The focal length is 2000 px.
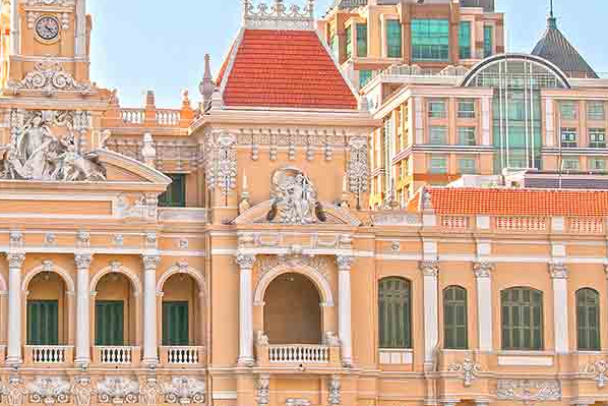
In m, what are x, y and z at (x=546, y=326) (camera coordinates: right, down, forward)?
(7.32, 3.71, 60.64)

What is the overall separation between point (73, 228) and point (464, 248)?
38.9ft

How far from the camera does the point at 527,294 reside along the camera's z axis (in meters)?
60.7

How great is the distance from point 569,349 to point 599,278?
2422mm

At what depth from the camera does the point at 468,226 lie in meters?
60.7

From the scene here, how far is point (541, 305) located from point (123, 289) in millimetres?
12608

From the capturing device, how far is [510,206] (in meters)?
64.9

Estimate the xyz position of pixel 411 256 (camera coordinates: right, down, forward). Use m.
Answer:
(3.22, 1.61, 60.17)

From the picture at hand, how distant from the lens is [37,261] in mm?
57298

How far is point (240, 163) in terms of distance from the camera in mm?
59292

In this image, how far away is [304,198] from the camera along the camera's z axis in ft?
194

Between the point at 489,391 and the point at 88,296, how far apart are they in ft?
40.1

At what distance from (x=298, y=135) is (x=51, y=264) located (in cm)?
839

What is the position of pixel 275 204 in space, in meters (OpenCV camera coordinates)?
(-0.85, 0.03, 58.72)

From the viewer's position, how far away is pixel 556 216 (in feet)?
202

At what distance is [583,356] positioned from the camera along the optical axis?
60.2 meters

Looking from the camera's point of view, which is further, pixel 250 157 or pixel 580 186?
pixel 580 186

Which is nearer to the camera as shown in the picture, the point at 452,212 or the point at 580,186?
the point at 452,212

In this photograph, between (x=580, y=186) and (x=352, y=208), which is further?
(x=580, y=186)

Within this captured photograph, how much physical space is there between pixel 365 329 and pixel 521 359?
190 inches

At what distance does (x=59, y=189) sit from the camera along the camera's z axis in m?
57.2
